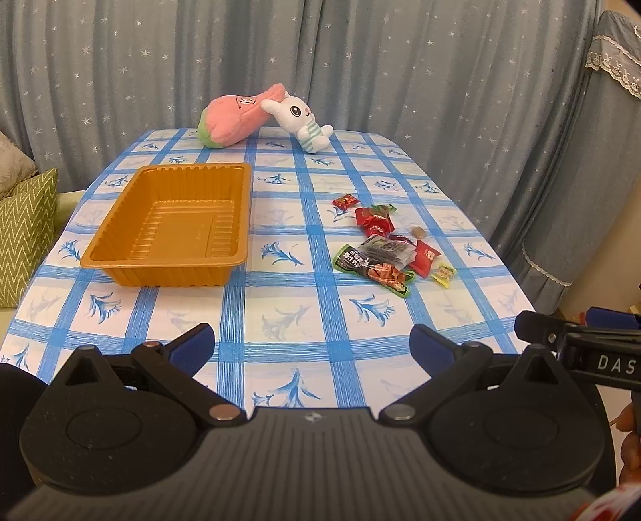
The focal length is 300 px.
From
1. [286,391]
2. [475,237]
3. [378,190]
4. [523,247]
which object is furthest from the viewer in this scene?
[523,247]

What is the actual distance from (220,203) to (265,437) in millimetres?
511

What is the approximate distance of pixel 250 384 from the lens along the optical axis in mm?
280

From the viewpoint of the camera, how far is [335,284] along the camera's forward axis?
40.3cm

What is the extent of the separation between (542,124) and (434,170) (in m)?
0.596

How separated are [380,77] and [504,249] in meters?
1.160

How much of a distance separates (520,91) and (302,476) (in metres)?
1.397

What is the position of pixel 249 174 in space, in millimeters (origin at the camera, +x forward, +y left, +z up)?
(488, 106, 134)

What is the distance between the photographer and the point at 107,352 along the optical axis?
0.890 feet

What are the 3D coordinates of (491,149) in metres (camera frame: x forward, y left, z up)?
(1.073, -0.776, 0.450)

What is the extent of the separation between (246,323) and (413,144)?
974mm

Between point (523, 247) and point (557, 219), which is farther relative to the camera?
point (523, 247)

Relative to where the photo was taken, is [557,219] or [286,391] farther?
[557,219]

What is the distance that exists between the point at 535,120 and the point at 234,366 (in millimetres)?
1370

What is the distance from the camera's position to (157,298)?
1.125 ft

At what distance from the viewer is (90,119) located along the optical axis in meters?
0.751

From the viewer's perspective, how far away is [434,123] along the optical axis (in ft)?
3.177

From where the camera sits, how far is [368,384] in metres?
0.293

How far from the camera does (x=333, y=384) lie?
29.0 centimetres

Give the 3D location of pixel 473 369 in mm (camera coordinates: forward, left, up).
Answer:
(73, -47, -34)

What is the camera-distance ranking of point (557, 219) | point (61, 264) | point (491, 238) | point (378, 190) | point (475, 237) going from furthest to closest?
point (491, 238) → point (557, 219) → point (378, 190) → point (475, 237) → point (61, 264)

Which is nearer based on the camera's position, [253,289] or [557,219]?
[253,289]

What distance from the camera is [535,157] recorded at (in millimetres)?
1082
